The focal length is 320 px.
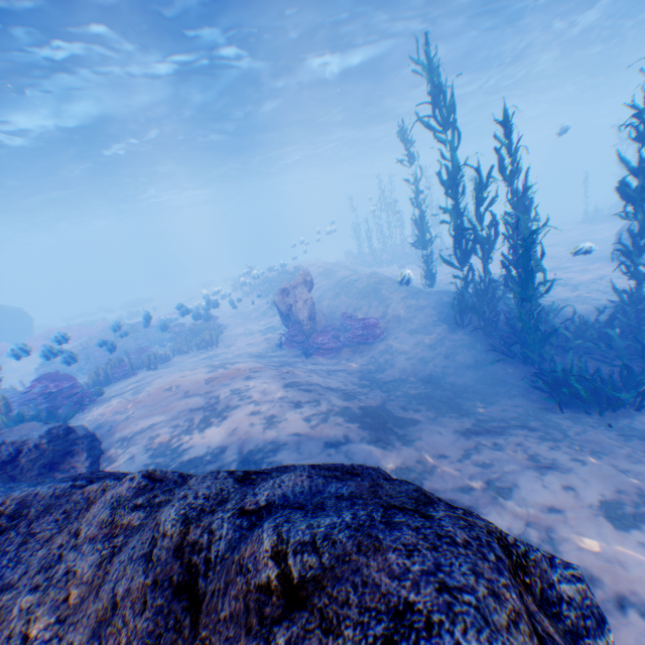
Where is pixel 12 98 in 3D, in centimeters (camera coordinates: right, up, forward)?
(-1366, 989, 1422)

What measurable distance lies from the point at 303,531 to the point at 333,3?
1769 centimetres

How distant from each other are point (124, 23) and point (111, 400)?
1302 cm

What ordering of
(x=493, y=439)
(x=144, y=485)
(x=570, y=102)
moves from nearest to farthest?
(x=144, y=485) → (x=493, y=439) → (x=570, y=102)

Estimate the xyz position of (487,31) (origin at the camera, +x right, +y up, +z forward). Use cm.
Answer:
(904, 1595, 1769)

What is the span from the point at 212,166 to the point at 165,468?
3450cm

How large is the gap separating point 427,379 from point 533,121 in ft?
187

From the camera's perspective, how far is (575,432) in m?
5.32

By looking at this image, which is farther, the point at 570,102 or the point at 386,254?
the point at 570,102

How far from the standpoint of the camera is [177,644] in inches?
38.5

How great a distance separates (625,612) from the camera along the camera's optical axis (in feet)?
8.81

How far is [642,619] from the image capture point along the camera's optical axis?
2621 millimetres

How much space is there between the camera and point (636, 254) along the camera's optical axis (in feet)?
24.1

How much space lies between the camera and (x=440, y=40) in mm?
17562

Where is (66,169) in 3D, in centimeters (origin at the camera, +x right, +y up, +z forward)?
(-1947, 1159, 2448)

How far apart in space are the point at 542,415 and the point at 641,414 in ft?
5.43

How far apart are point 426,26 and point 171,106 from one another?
14023mm

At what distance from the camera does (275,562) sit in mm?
897

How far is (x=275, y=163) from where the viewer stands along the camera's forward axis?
3772 centimetres

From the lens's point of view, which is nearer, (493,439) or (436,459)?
(436,459)

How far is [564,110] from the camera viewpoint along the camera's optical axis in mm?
44156

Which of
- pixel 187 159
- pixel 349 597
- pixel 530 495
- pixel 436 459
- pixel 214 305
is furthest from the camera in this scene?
pixel 187 159
